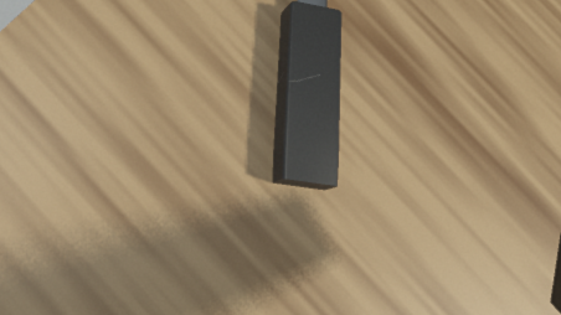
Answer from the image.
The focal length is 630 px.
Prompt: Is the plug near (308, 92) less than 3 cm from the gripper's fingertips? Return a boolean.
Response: False

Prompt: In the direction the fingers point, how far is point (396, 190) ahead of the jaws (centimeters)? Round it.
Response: 4 cm.

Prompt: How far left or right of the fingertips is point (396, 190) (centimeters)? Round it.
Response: Right: 4 cm.

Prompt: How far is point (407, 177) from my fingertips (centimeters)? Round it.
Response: 6 cm.

